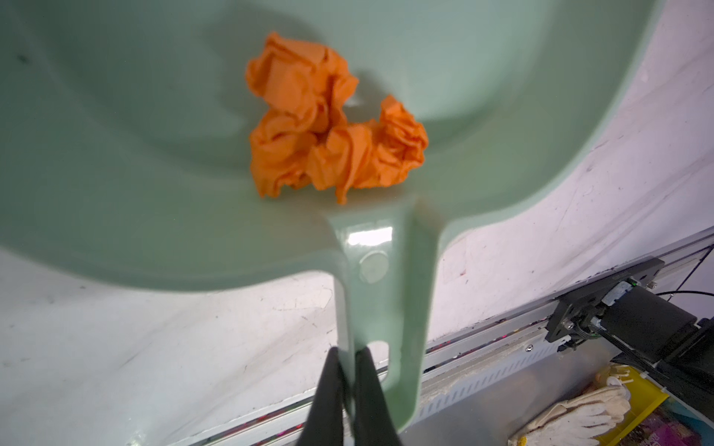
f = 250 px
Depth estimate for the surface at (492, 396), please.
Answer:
336 millimetres
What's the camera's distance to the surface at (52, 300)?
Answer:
91 millimetres
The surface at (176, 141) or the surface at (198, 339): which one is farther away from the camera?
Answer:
The surface at (198, 339)
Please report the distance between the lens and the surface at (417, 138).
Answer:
65 millimetres
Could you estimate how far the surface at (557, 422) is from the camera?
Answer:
487 millimetres
